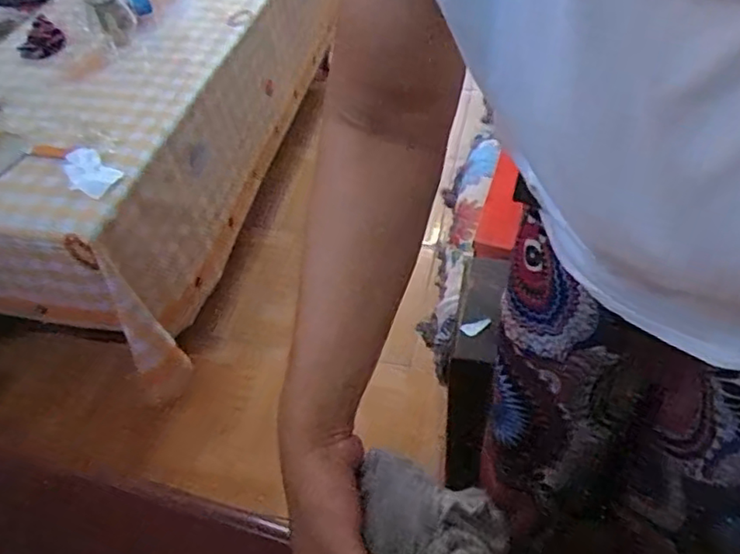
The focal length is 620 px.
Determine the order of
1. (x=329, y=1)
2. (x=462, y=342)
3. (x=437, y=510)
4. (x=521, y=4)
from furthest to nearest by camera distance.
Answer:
(x=329, y=1) → (x=462, y=342) → (x=437, y=510) → (x=521, y=4)

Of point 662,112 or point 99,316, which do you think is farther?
point 99,316

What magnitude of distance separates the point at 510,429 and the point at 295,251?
1.06m

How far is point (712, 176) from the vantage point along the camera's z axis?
240 millimetres

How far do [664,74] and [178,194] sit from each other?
1.09 metres

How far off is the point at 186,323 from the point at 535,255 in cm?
90.1

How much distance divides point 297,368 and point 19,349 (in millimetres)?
1043

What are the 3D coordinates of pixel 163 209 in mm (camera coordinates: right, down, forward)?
(-378, -124, 1141)

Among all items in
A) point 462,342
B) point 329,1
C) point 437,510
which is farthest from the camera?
point 329,1

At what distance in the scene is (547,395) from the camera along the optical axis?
0.63 m

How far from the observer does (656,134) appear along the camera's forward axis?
9.38 inches

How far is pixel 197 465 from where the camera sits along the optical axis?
1.29 m

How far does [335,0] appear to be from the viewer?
5.921ft

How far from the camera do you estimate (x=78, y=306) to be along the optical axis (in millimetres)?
1164

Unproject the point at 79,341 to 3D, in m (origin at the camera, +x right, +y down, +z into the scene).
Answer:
(-0.608, 0.135, 1.303)

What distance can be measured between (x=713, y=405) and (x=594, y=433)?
16.1 cm

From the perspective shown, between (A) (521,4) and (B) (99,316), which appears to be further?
(B) (99,316)

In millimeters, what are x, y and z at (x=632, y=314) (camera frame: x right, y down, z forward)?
(201, 29, 468)

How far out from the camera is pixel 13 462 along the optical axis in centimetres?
121.8

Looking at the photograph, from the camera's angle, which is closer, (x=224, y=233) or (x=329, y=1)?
(x=224, y=233)

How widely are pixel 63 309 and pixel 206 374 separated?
1.060 feet

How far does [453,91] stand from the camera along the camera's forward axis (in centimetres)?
40.8

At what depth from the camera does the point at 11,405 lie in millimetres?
1212
